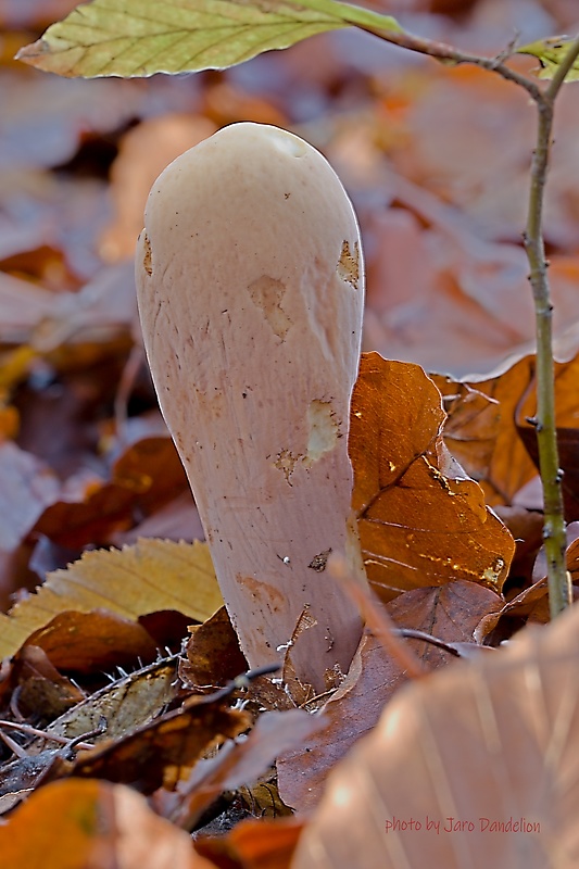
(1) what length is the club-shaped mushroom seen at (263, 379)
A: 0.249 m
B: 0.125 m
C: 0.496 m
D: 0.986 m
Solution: B
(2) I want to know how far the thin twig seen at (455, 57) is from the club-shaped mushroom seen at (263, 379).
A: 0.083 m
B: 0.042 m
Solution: A
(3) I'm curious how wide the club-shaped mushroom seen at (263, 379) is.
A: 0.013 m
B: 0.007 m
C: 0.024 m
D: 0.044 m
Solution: D
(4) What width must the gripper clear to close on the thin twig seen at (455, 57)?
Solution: 0.003 m
